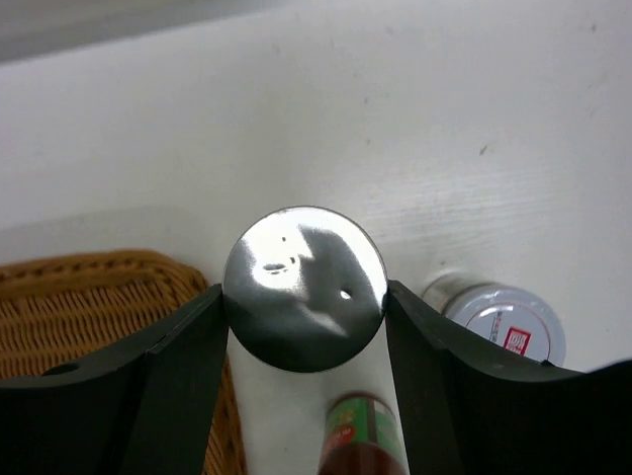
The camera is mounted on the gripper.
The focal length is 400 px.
**what is distance of the surface at column 240, row 51 to the camera
Give it in centimeters. Digits only.**
32.1

**What depth would a depth sensor at the camera report for the surface at column 372, row 158? Give it in centimeters. Digits only.**
30.7

**What's the z-distance of the surface at column 569, row 90 from the camera? Give it in centimeters. Digits only.**
29.5

**Estimate how far from the lens the surface at column 113, row 185 is. Give it in centimeters. Digits only.**
32.8

**Can you tell if the surface at column 148, row 47 is closer to the camera than the surface at column 408, row 365? (Y/N)**
N

**Please compute the straight-line distance between the surface at column 424, row 345 and the surface at column 148, row 47. Give it in centimeters. Digits only.**
34.3

